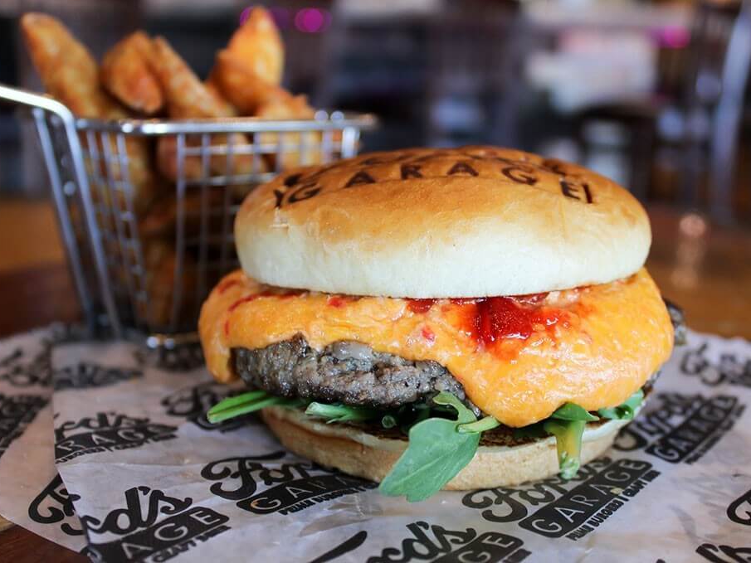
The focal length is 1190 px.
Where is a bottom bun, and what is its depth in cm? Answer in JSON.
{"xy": [388, 449], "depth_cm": 31.6}
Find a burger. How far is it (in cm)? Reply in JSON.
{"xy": [439, 315], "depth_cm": 31.4}
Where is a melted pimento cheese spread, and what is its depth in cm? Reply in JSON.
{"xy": [466, 337], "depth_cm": 31.2}
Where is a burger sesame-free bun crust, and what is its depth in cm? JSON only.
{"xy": [441, 225], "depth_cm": 30.9}
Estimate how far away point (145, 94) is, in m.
0.395
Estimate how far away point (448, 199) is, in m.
0.316
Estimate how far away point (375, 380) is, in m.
0.311
